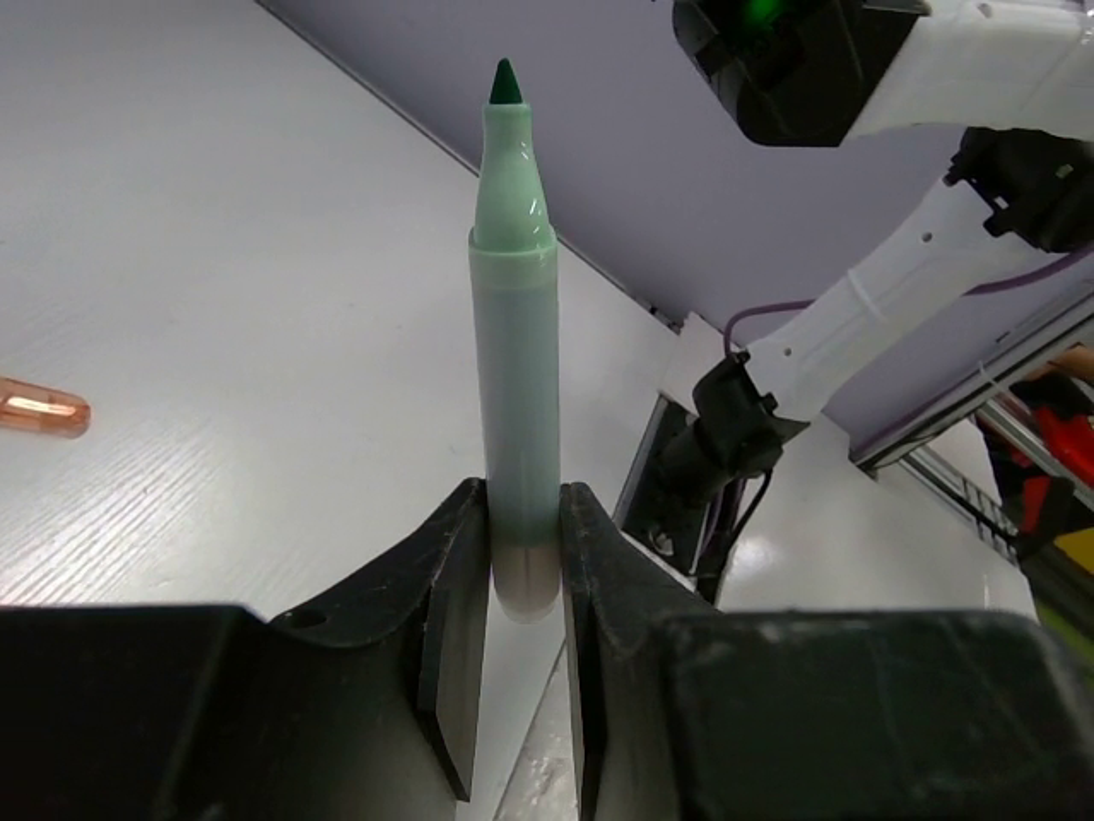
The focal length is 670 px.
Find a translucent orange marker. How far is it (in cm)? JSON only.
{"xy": [36, 409], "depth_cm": 36.6}
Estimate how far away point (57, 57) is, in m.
0.538
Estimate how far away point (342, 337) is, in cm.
53.0
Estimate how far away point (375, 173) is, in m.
0.683
